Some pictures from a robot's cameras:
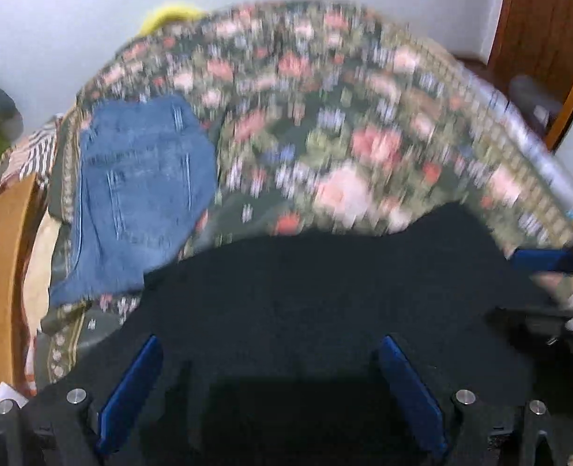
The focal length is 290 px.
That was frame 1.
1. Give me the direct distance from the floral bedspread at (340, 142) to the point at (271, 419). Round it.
0.24 metres
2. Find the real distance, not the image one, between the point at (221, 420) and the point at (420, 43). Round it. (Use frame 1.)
0.63 metres
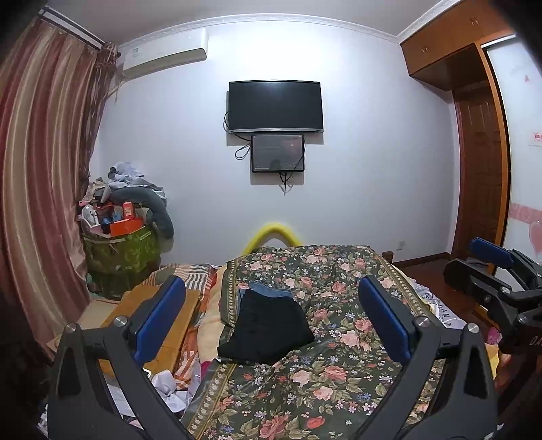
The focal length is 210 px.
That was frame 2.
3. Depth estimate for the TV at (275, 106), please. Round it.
1.45 metres
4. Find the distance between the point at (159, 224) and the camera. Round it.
1.52 metres
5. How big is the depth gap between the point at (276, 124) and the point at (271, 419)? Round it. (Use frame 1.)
0.15 metres
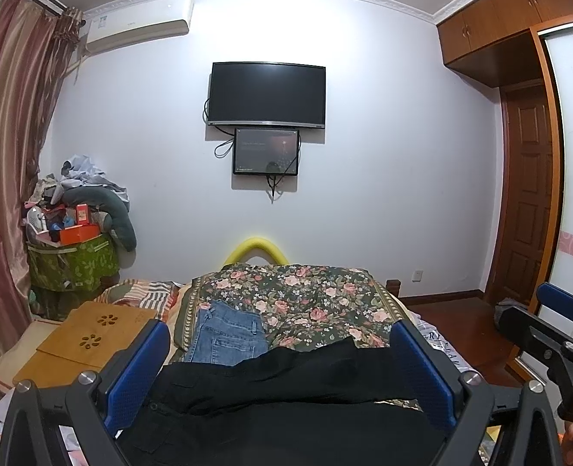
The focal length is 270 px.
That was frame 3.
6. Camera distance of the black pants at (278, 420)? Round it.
0.33 metres
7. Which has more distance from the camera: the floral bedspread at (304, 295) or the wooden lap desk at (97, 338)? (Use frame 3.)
the floral bedspread
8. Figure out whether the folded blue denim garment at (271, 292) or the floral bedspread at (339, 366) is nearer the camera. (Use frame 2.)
the floral bedspread
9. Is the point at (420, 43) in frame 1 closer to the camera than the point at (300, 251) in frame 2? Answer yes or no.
yes
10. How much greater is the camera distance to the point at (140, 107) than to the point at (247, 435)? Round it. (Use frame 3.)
1.18 metres
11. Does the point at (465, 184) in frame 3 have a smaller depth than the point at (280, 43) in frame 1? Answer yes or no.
no
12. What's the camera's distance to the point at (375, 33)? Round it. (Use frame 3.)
1.52 metres
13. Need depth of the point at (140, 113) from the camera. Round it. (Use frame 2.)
1.43 metres
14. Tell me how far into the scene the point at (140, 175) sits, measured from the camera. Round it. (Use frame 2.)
1.48 metres
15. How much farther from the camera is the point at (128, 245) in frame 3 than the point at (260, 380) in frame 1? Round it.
1.44 metres
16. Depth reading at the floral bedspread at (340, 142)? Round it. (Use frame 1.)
0.27 metres
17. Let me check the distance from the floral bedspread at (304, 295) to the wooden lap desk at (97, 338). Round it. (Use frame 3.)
0.73 metres
